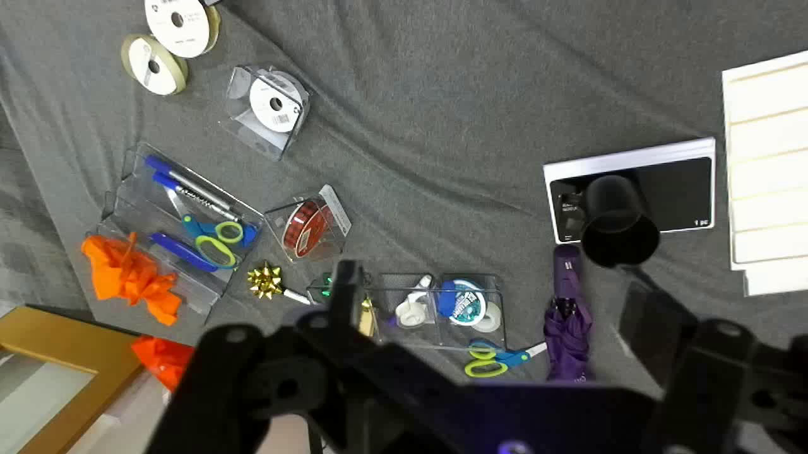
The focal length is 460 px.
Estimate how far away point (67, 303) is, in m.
2.479
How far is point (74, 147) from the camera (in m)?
0.847
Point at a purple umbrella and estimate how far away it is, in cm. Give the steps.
Position in the image: (568, 317)
Endpoints: (546, 311), (590, 315)
Size in the image = √((590 - 546)² + (315 - 311)²) = 44 px
Physical size ≈ 6.6 cm
Distance from the camera = focal length × physical size / size in the image = 460 × 6.6 / 44 = 69.0 cm
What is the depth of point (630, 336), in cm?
14.7
